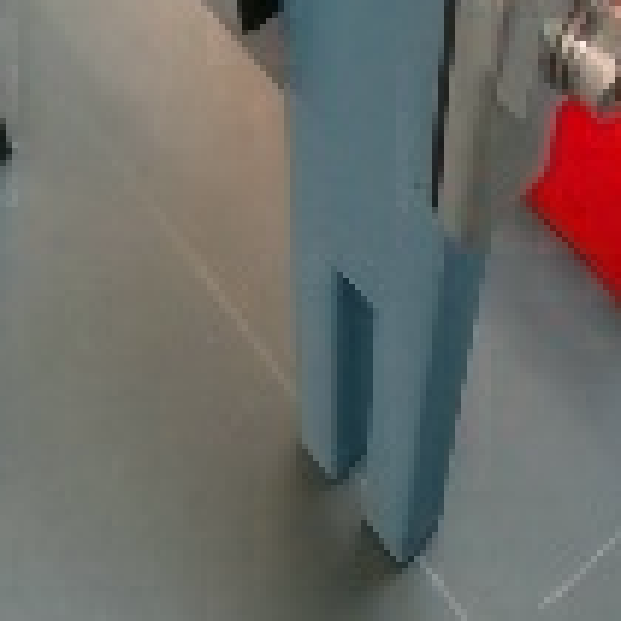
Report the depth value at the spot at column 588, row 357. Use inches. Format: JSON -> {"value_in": 10.4}
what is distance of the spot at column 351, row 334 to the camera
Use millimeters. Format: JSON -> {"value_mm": 207}
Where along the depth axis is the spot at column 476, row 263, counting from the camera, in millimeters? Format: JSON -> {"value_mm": 161}
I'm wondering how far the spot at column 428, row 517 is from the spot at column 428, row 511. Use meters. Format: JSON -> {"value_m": 0.004}
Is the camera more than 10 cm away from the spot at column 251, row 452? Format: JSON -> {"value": true}
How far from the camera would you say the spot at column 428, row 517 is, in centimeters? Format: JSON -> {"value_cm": 23.0}
